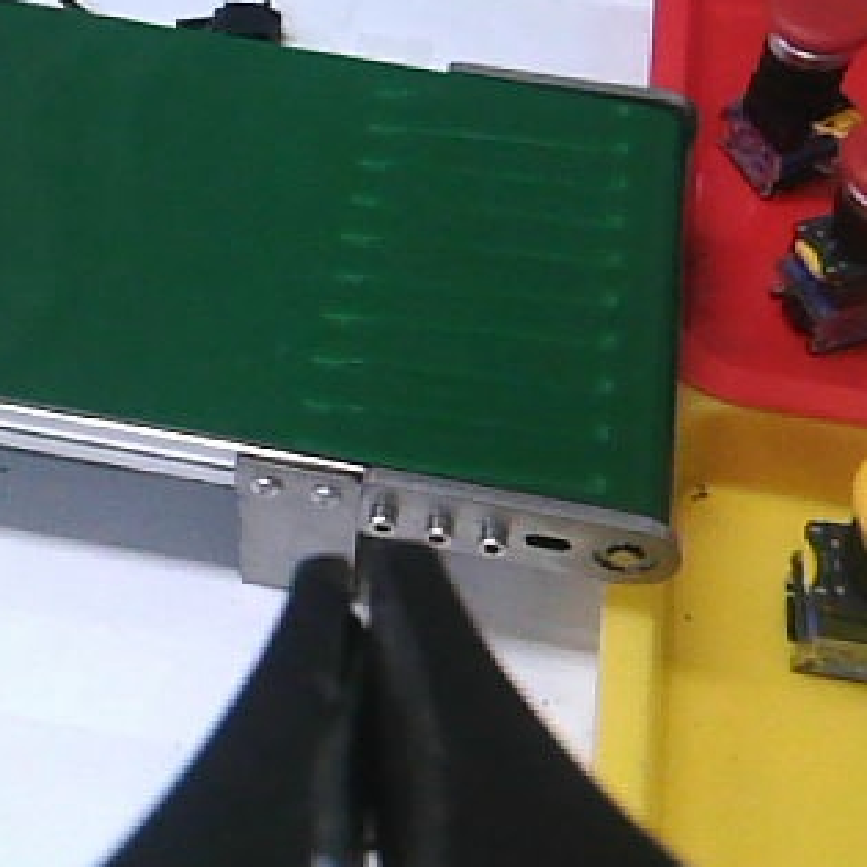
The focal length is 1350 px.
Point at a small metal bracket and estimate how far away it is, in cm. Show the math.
Pixel: (298, 505)
Endpoints: (239, 516), (357, 528)
Span in the image = sqrt((357 - 239)^2 + (528 - 516)^2) = 119 px
Physical span: about 3.3 cm
Depth = focal length * physical span / span in the image = 1350 * 3.3 / 119 = 37.4 cm
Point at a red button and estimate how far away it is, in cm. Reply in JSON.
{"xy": [824, 15], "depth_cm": 44.4}
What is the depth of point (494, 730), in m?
0.082
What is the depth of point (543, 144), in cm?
41.4
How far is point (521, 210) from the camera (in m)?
0.398
